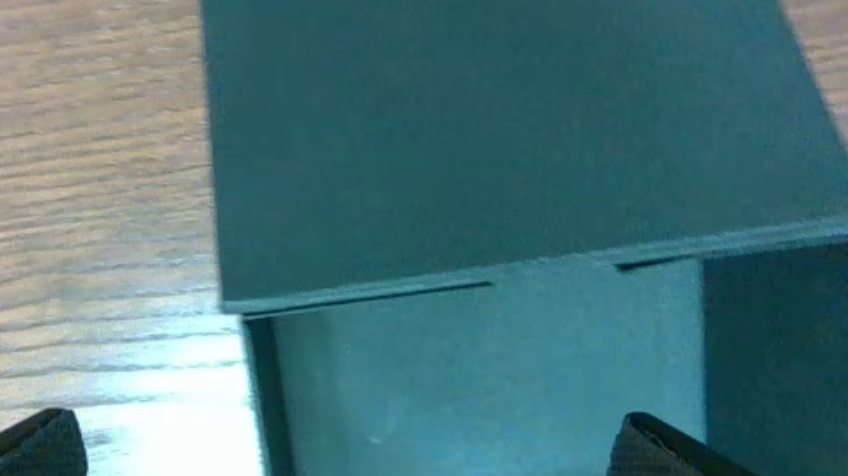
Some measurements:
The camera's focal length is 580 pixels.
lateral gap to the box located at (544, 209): 6 cm right.
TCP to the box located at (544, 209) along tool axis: 9 cm.
